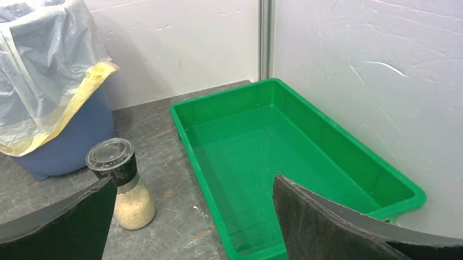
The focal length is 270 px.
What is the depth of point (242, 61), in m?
0.712
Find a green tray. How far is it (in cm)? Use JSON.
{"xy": [255, 133], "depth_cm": 54.6}
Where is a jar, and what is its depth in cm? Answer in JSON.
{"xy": [111, 156], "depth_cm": 33.9}
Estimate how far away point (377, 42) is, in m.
0.360
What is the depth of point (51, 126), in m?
0.418
